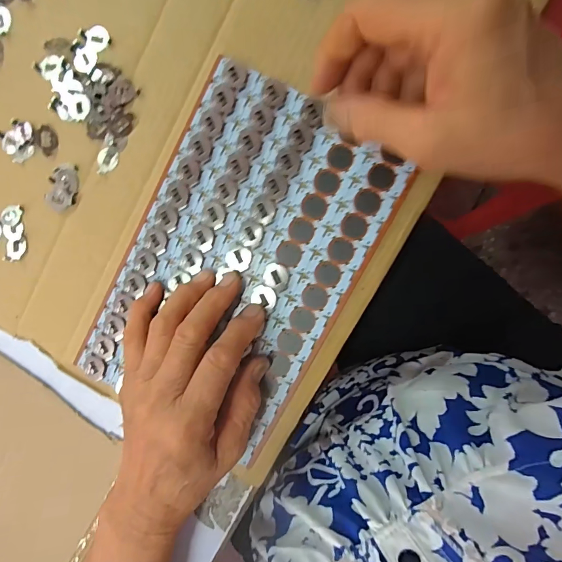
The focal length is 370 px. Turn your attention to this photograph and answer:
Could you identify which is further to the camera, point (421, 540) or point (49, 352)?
point (49, 352)

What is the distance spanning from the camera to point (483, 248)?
1026mm

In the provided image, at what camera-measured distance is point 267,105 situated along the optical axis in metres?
0.252

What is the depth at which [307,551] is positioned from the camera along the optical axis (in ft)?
0.795

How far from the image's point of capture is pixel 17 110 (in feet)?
0.872

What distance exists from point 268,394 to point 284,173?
0.156m

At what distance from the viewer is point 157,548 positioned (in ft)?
0.746

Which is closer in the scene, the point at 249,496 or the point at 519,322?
the point at 249,496

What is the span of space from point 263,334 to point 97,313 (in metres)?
0.129

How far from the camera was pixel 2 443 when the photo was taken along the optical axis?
1.355ft

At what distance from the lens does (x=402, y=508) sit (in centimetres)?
23.2

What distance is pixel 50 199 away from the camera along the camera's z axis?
26.5 centimetres

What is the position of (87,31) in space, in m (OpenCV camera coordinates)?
(-0.142, -0.183, 0.258)

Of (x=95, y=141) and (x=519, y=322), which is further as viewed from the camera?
(x=519, y=322)

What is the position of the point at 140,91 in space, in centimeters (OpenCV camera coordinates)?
(-10.3, -13.9, 26.1)

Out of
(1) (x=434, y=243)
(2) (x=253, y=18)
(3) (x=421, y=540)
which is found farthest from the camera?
(1) (x=434, y=243)

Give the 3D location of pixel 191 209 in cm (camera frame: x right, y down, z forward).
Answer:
(-6.6, -5.1, 26.0)

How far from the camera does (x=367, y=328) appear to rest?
0.439 m

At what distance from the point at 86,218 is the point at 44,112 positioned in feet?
0.281

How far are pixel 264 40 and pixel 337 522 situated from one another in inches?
12.91

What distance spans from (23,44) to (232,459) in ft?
1.109

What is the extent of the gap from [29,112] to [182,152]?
0.129m

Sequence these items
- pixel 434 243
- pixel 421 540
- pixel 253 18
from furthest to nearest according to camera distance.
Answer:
1. pixel 434 243
2. pixel 253 18
3. pixel 421 540
